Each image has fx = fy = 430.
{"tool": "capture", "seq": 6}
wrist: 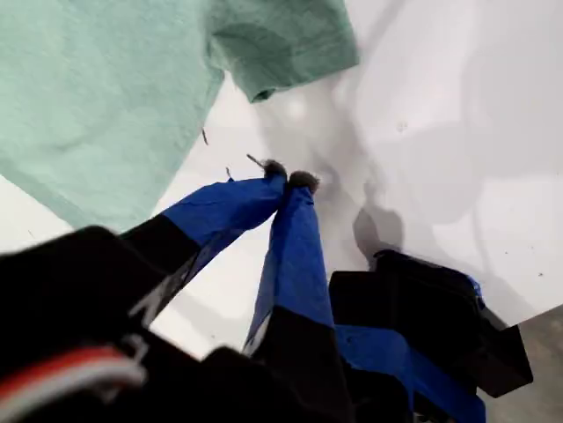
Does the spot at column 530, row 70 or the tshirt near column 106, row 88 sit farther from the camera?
the tshirt near column 106, row 88
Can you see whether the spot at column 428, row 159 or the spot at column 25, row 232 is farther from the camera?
the spot at column 25, row 232
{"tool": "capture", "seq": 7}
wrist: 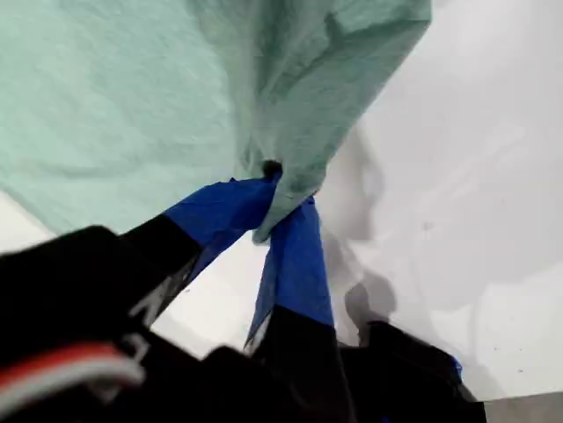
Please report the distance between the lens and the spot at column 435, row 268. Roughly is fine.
10 inches
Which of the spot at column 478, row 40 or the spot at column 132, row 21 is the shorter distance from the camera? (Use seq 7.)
the spot at column 478, row 40
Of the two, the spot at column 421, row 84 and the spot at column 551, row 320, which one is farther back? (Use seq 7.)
the spot at column 551, row 320
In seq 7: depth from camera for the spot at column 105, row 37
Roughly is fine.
9 inches
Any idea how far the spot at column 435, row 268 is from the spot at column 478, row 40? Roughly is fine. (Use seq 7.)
5 inches
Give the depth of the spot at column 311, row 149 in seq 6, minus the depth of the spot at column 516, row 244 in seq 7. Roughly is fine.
2 inches
